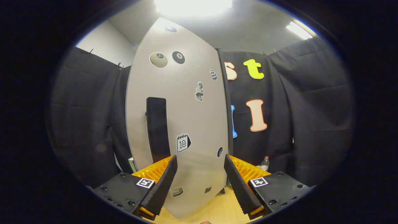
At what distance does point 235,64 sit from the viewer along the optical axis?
91.0 cm

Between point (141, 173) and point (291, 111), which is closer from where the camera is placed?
point (141, 173)

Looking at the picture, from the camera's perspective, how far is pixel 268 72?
0.83 m

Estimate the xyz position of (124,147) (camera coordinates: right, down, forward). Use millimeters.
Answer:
(-758, 404, 780)

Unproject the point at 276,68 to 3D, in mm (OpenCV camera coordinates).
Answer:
(815, -548, 768)

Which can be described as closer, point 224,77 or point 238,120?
point 224,77

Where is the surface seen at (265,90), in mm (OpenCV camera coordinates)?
(627, -249, 825)

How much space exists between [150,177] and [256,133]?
3.006 feet

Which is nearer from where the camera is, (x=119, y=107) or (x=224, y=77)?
(x=224, y=77)

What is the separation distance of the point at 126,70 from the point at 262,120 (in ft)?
5.35

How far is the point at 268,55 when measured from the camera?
2.756 feet

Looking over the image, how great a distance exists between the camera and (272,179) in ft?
0.19

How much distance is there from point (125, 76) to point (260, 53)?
5.360 ft

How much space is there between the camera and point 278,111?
74.1 centimetres

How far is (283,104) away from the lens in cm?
72.0

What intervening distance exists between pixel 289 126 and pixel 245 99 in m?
0.51

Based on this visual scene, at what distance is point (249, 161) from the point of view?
76.8cm

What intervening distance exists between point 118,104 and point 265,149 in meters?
1.57

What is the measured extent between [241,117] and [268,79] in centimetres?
55.9

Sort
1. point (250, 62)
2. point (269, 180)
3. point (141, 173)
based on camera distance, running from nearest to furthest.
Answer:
point (269, 180) < point (141, 173) < point (250, 62)

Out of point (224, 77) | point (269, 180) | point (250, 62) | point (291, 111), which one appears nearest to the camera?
point (269, 180)

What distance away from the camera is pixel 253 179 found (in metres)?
0.07

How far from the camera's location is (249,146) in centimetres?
78.6
